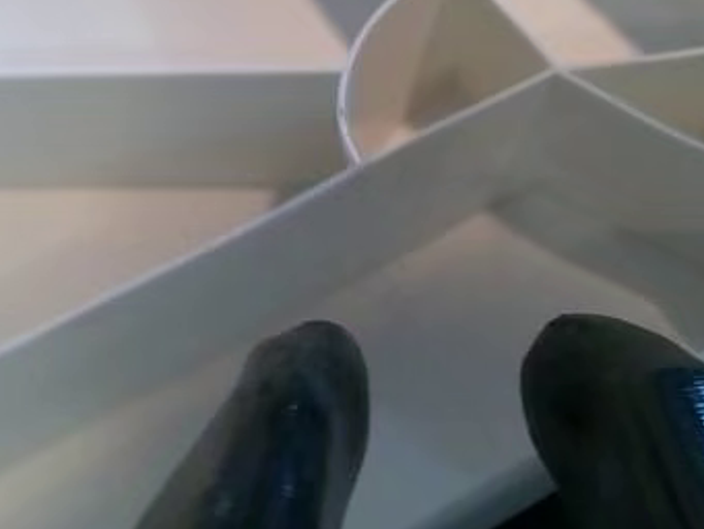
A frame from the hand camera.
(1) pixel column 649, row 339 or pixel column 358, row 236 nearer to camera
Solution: pixel column 649, row 339
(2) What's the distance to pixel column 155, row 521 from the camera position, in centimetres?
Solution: 7
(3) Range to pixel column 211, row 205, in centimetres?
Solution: 15
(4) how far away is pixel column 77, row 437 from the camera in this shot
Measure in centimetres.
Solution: 13
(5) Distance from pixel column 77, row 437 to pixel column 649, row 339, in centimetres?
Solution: 9
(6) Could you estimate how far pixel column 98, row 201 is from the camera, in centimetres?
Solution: 16
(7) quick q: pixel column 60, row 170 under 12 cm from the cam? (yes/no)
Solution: No
